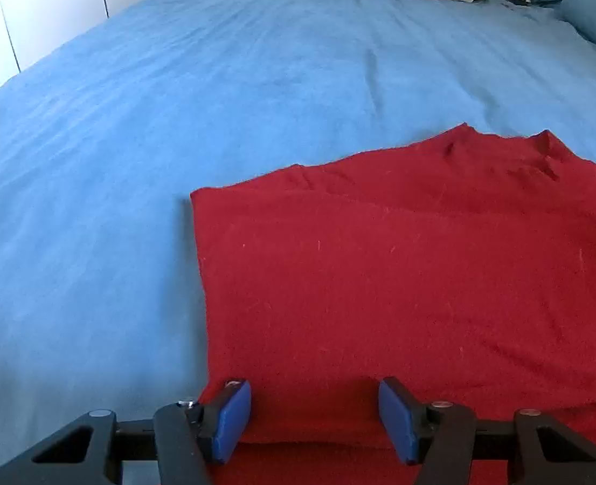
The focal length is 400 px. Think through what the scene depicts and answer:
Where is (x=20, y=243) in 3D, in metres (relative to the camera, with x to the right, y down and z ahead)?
(-0.186, -0.007, 0.223)

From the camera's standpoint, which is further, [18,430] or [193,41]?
[193,41]

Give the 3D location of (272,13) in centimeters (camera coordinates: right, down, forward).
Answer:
(-4.8, -40.5, 62.2)

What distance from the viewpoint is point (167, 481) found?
6.3cm

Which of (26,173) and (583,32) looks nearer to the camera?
(26,173)

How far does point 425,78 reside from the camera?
38.6 cm

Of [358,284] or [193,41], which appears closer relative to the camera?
[358,284]

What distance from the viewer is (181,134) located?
0.30 metres

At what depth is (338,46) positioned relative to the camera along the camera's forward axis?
46.0 cm

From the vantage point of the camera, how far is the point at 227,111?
12.96 inches

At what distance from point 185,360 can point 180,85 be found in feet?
1.04

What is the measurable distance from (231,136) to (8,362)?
0.22 meters

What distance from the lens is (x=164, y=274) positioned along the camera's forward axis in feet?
0.65

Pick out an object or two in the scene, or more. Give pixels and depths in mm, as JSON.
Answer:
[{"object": "blue bed", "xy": [222, 101], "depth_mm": 345}, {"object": "red garment", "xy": [454, 278], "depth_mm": 175}]

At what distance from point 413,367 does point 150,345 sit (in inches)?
4.51

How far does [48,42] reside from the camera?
2.622 ft

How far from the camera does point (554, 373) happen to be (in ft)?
0.45

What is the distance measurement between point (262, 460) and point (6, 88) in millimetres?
636
